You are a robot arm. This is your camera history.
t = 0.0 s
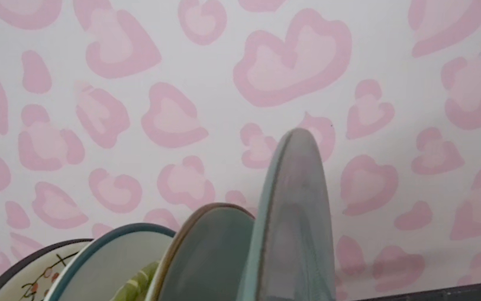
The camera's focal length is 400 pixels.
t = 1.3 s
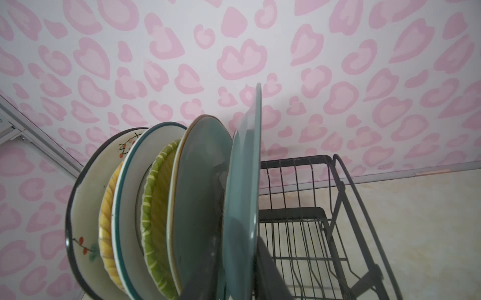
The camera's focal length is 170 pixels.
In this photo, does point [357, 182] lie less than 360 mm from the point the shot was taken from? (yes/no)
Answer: no
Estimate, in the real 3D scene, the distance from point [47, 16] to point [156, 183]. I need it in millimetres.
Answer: 414
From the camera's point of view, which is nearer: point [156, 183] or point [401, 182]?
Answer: point [156, 183]
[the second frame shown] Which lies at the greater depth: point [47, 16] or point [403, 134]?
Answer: point [403, 134]
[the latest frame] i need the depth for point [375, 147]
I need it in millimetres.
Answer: 443
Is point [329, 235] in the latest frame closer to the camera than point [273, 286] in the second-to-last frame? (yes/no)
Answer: no
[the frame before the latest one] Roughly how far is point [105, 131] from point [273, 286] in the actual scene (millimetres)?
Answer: 344
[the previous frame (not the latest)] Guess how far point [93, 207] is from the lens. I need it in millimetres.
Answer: 453
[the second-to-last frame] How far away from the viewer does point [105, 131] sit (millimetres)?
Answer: 411
